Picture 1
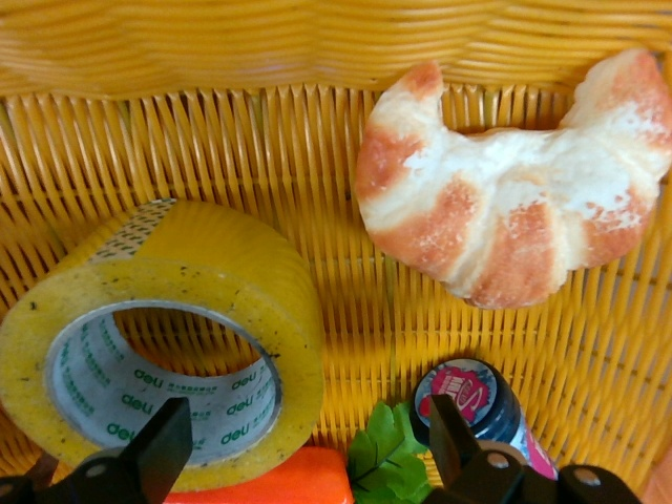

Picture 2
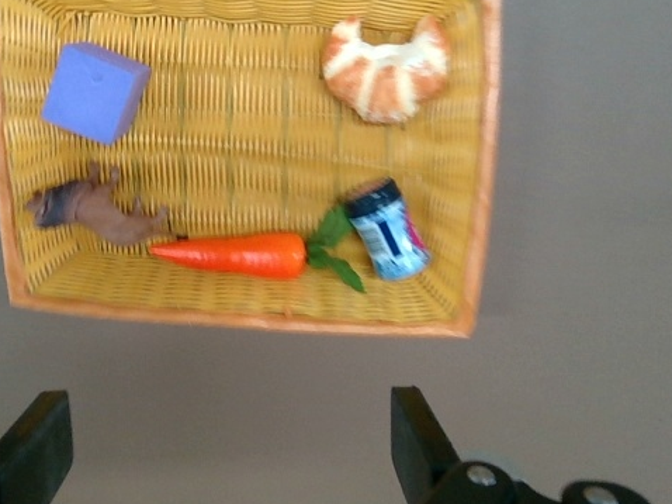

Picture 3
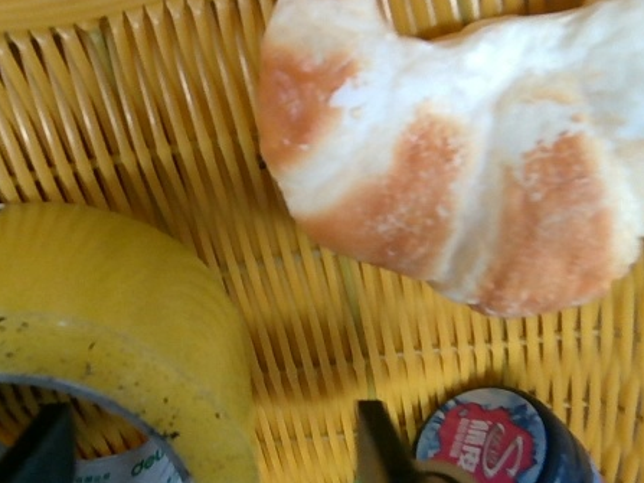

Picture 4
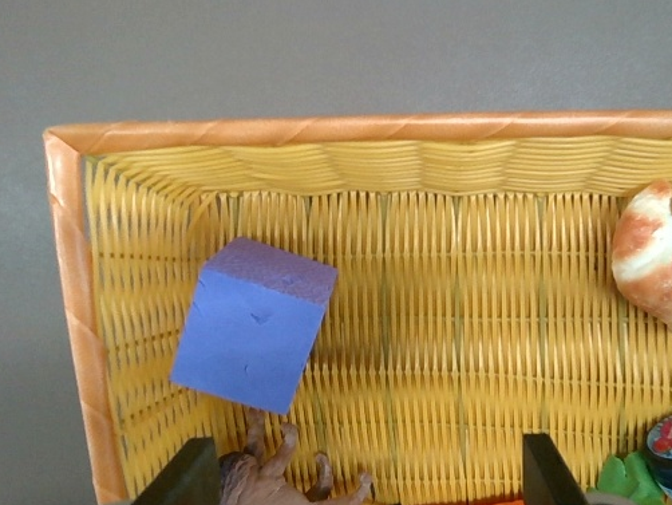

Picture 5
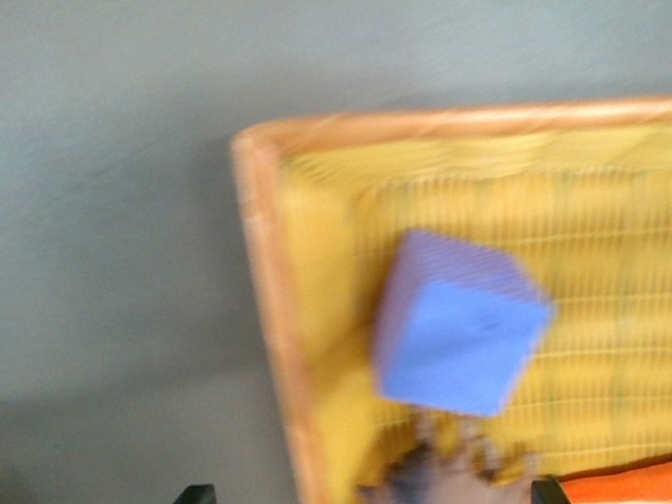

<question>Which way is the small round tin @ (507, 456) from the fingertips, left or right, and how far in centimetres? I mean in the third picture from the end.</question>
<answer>8 centimetres right</answer>
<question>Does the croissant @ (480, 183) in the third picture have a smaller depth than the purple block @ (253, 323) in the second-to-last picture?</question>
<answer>Yep</answer>
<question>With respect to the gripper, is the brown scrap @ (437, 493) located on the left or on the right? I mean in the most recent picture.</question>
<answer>Right</answer>
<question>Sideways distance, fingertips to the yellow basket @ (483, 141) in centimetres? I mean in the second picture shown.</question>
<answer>18 centimetres right</answer>
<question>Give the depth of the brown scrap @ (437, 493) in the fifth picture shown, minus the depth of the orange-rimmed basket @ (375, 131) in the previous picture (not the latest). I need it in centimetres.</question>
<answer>5 centimetres</answer>
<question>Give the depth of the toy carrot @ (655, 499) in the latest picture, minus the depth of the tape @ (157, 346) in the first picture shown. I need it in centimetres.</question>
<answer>13 centimetres</answer>
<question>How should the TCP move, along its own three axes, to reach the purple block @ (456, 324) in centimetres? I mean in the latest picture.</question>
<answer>3 centimetres right / 4 centimetres up / 7 centimetres forward</answer>
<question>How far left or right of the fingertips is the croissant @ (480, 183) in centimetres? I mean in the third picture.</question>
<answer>5 centimetres right</answer>
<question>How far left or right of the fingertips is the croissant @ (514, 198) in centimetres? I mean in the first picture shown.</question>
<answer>6 centimetres right</answer>
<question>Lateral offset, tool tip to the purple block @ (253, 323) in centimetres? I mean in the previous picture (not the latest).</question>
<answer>6 centimetres left</answer>
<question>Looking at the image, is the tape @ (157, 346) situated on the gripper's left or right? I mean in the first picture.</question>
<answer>Left</answer>
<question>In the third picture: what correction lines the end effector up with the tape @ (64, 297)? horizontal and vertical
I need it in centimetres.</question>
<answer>3 centimetres left / 5 centimetres up</answer>
